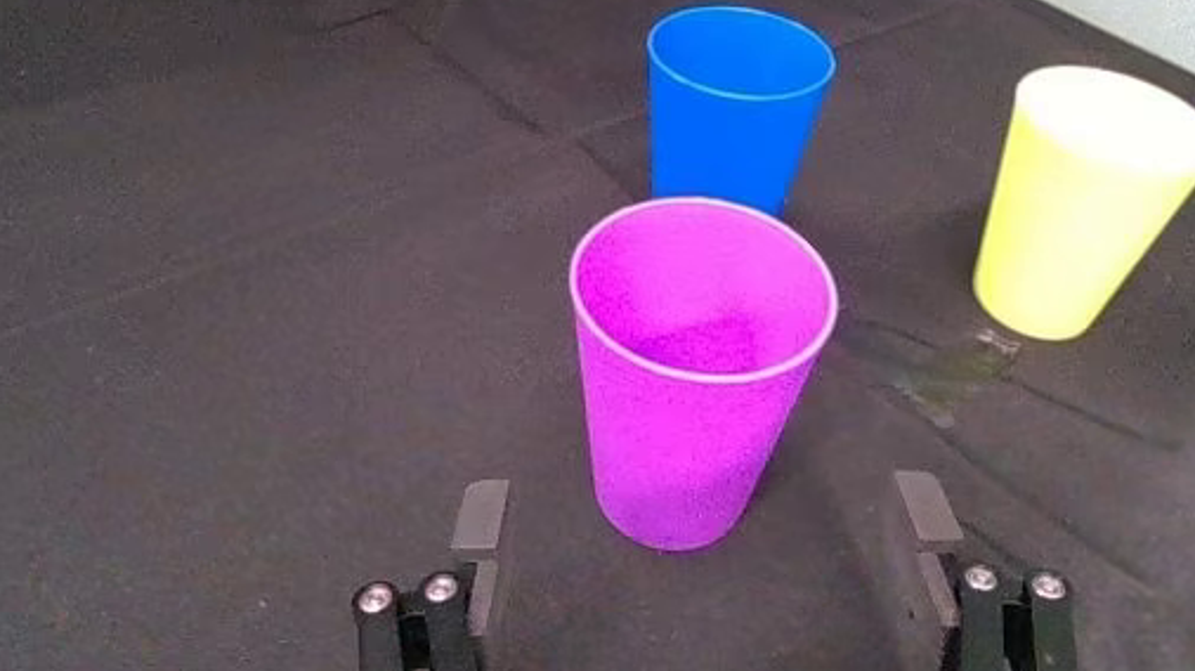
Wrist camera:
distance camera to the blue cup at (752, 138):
301mm.
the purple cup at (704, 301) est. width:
56mm.
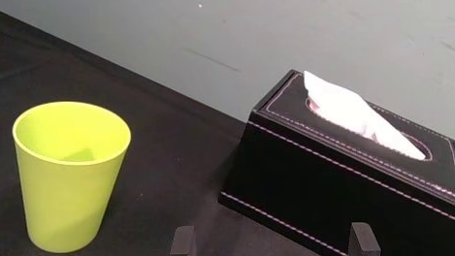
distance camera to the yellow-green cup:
256mm.
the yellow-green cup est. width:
55mm.
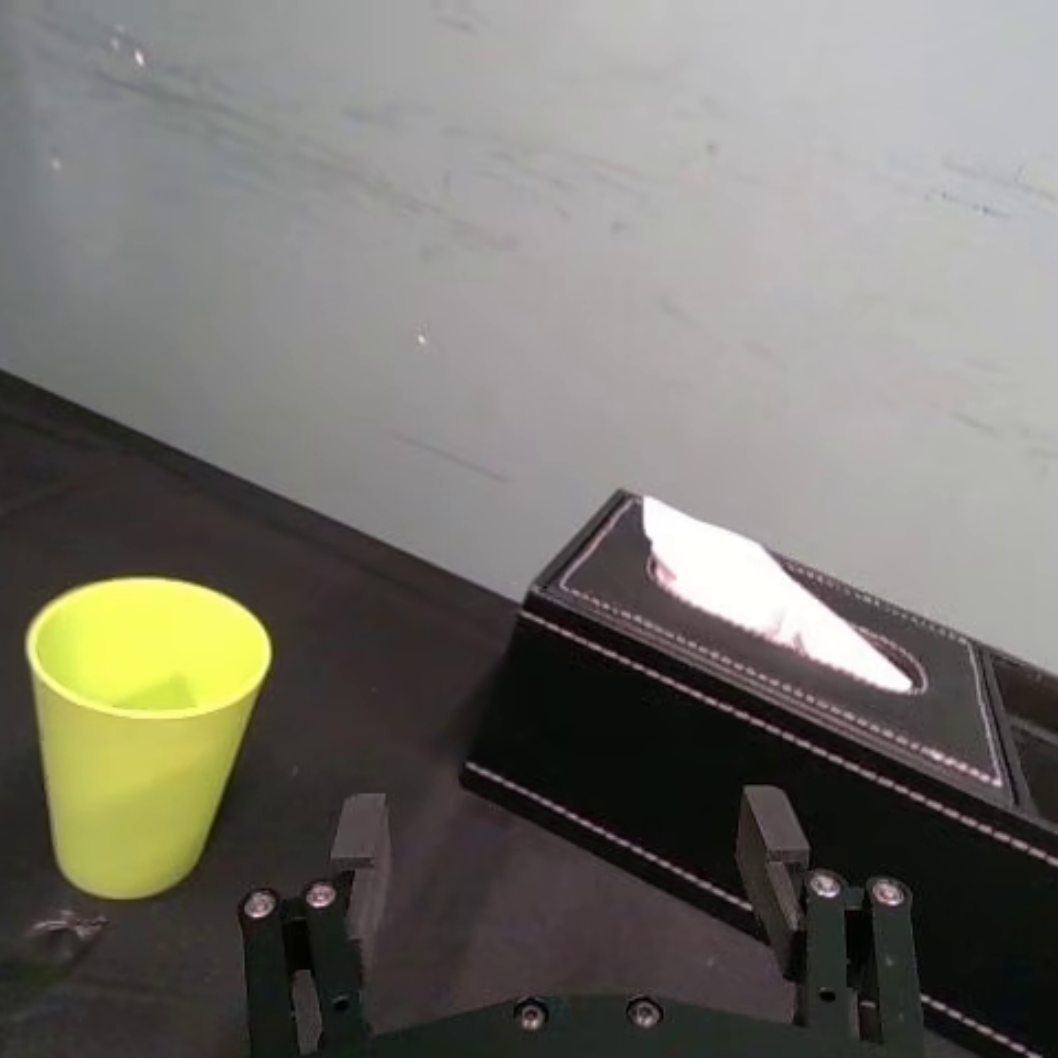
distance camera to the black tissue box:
277mm.
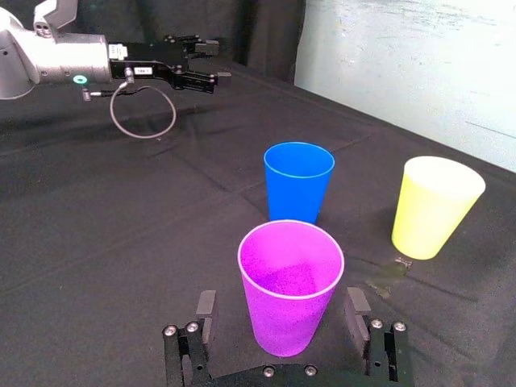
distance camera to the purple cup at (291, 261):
236mm.
